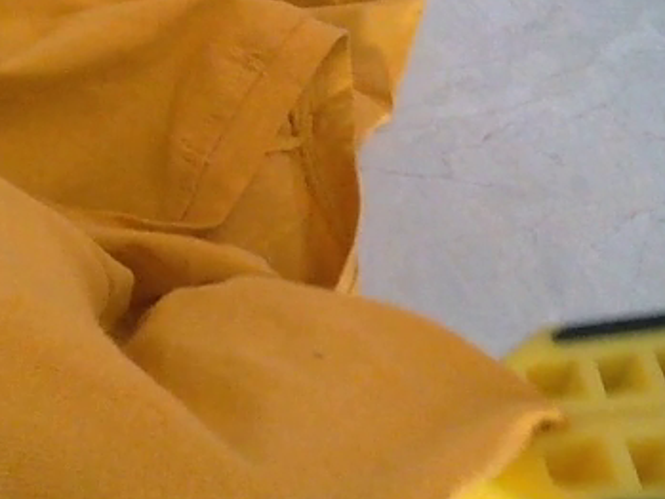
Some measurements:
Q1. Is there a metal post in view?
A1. no

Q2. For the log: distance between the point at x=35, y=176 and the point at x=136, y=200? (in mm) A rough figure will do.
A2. 35

